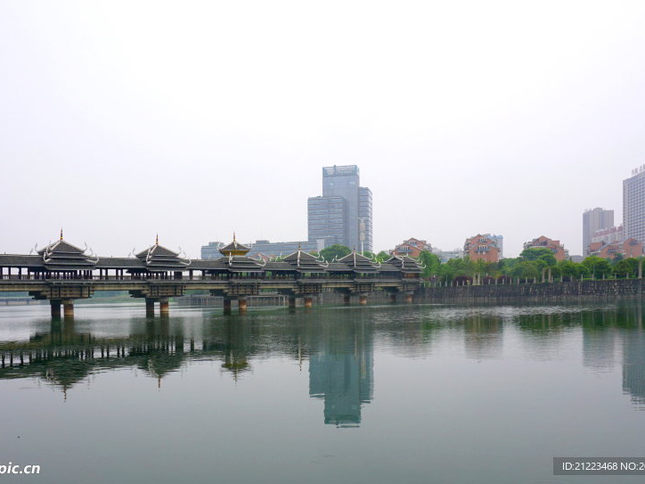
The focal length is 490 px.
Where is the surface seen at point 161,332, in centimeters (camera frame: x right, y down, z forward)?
(-1388, 781, 4220)

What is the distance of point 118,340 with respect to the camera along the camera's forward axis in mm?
36561

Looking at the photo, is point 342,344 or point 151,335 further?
point 151,335

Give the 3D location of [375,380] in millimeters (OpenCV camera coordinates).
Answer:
(2132, 5609, 20199)

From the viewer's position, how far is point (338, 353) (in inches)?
1089

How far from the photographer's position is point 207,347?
31606mm

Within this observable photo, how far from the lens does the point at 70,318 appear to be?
5718 cm

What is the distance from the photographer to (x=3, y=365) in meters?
25.1

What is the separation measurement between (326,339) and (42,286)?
3865cm

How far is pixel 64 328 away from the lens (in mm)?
48167

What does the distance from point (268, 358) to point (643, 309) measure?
49.5 metres

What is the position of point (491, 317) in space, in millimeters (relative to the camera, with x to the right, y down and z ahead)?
(18032, 8102, 53628)

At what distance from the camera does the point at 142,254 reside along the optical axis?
6420 cm

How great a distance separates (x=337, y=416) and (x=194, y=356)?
14.9 metres

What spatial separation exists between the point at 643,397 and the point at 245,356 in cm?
1821

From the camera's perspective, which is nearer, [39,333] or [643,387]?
[643,387]

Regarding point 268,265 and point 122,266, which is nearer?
point 122,266

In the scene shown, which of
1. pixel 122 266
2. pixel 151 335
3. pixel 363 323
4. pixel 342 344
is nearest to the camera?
pixel 342 344

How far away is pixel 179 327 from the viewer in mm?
47608

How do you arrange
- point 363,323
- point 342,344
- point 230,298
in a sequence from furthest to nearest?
point 230,298 → point 363,323 → point 342,344

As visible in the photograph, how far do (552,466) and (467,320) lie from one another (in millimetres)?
40797

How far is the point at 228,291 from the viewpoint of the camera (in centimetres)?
6988

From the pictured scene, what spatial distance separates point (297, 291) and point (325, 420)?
6541 cm
